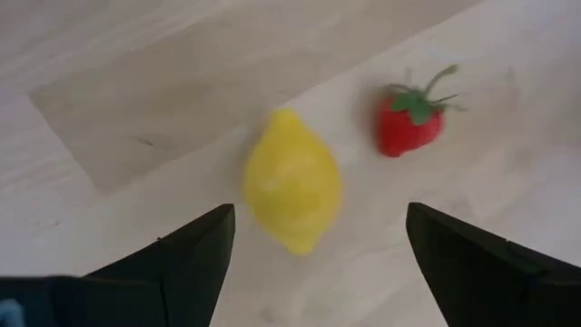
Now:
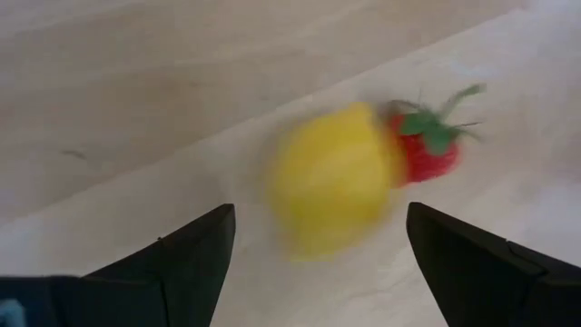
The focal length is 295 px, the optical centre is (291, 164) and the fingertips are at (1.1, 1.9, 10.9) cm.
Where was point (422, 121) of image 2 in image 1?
[409, 99]
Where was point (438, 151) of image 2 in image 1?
[421, 122]
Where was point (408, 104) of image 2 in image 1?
[400, 86]
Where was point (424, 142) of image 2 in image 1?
[410, 116]
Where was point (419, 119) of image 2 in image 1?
[407, 98]
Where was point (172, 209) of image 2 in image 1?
[210, 186]
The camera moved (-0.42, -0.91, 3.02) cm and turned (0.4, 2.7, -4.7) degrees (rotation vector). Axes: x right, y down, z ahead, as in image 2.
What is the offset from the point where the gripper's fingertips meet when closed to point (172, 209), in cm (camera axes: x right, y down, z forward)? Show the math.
In image 1: (210, 186)
Lens distortion: small
Without the rotation = (210, 186) rotated by (-0.4, -2.7, 4.7) degrees = (193, 181)
Disparity in y = 181 - 209 = -28 px
Pixels from centre = 181 - 164 = 17 px
Depth = (focal length × move down - pixels from centre × move ahead) / disparity = (295 × (-0.91) - 17 × 3.02) / (-28) = (-268.45 - 51.34) / (-28) = -319.79 / (-28) = 11.4 cm
Right of the camera = (x - centre x) × depth / focal length = (172 - 291) × 11.4 / 295 = -4.6 cm
Down from the camera = (y - centre y) × depth / focal length = (209 - 164) × 11.4 / 295 = 1.7 cm
Offset = (right, down, depth) - fingertips = (-4.6, 1.7, 11.4) - (1.1, 1.9, 10.9) = (-5.7, -0.2, 0.5) cm
If I closed now, would that point be between the fingertips? no
